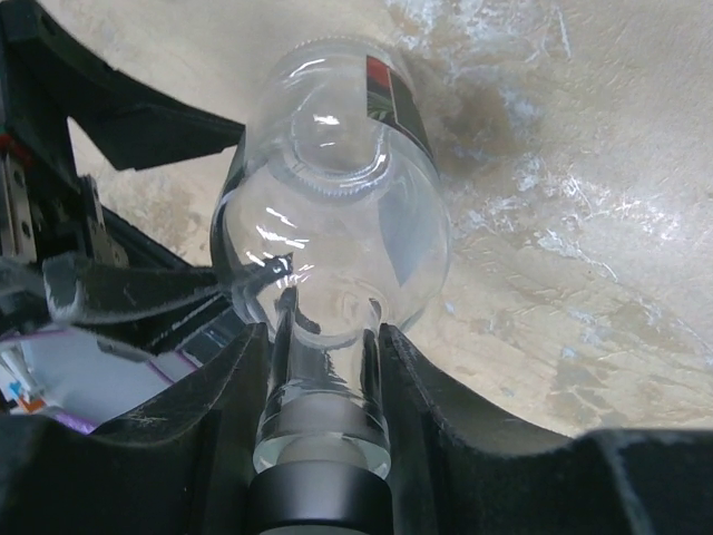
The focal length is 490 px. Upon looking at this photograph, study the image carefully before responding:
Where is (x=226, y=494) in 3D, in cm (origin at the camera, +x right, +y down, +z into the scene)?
(-2.4, 4.1, 8.6)

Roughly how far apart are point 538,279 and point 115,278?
0.23m

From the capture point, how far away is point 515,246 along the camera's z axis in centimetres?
28.7

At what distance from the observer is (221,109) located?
0.36m

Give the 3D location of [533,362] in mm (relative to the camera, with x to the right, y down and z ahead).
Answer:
(111, 60, 312)

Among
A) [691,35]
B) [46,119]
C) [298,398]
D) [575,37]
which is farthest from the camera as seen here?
[575,37]

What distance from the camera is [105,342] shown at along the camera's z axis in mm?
183

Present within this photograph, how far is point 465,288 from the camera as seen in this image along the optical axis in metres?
0.32

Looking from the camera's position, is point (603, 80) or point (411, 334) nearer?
point (603, 80)

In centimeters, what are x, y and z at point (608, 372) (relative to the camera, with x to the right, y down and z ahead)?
(14.6, 6.1, 28.9)

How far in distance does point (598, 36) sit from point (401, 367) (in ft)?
0.65

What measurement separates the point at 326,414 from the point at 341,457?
0.45 inches

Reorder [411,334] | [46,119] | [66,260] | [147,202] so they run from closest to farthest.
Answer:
[66,260]
[46,119]
[411,334]
[147,202]

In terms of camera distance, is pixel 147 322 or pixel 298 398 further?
pixel 147 322

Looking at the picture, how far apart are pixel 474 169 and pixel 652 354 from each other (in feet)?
0.46

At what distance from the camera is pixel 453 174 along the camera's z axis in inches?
11.34

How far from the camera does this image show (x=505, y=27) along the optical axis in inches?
9.58

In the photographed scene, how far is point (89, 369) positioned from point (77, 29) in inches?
19.20

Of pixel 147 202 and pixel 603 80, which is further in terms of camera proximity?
pixel 147 202

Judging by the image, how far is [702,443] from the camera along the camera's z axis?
0.04 metres

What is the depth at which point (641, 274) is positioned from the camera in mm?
258

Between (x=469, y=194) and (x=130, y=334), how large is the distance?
0.649 ft

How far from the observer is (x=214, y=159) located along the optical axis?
38.8 centimetres
